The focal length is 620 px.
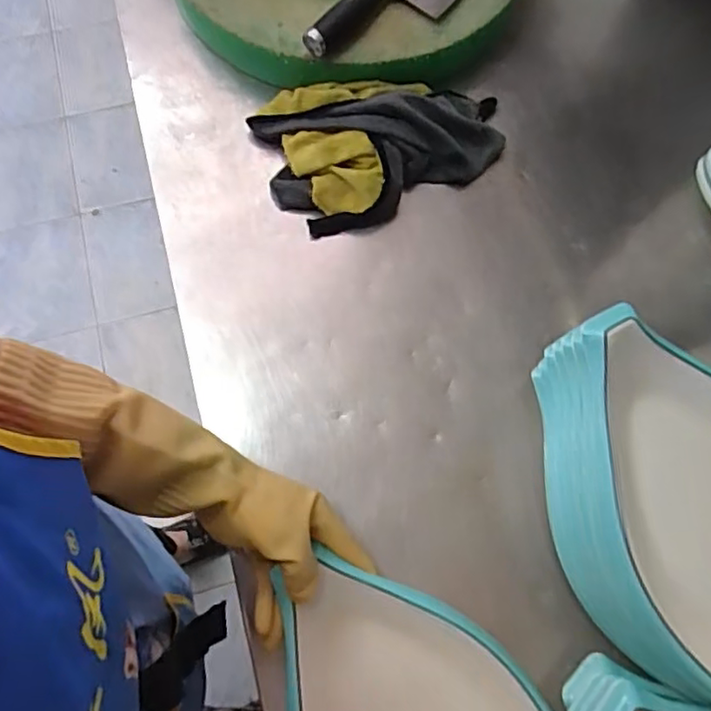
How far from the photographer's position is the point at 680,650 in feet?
1.402

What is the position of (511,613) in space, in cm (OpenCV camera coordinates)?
(12.5, 20.4, 52.3)

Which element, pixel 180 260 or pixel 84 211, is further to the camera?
pixel 84 211

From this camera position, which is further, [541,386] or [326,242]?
[326,242]

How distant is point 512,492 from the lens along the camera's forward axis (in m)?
0.543

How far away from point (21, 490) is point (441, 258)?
1.479 feet

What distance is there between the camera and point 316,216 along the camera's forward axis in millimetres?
603

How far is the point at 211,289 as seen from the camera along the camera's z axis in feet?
1.900

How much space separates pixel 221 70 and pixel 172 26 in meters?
0.079

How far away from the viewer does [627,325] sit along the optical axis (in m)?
0.436

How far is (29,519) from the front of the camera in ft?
0.804

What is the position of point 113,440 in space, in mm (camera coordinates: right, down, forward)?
(-156, 53, 401)

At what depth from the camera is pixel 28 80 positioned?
150.4cm

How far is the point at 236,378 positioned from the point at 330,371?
3.35 inches

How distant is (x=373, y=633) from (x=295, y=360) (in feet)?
0.754

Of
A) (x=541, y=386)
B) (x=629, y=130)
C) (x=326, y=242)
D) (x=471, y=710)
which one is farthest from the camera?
(x=629, y=130)

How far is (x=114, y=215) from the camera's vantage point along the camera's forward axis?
1427mm

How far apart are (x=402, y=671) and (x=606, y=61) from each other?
677mm

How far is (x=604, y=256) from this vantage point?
0.632m

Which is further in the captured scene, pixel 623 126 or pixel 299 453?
pixel 623 126

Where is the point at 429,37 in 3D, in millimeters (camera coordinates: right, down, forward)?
(77, -330, 616)

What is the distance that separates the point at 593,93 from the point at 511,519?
490 millimetres

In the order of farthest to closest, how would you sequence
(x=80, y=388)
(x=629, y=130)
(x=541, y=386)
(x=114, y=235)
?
(x=114, y=235) → (x=629, y=130) → (x=541, y=386) → (x=80, y=388)
